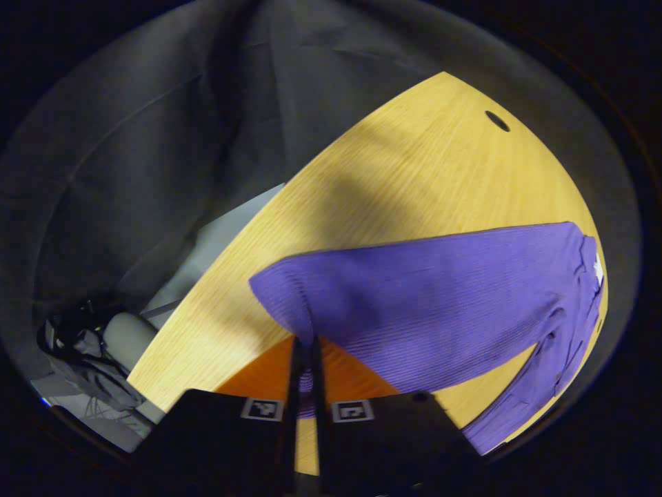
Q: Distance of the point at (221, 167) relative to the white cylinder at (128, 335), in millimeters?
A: 602 millimeters
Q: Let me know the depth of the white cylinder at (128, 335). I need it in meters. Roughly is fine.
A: 0.29 meters
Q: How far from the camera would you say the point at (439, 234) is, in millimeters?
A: 157 millimeters
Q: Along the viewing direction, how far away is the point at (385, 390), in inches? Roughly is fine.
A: 3 inches
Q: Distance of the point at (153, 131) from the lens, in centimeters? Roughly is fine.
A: 28 centimeters
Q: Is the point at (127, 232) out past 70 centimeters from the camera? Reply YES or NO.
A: NO
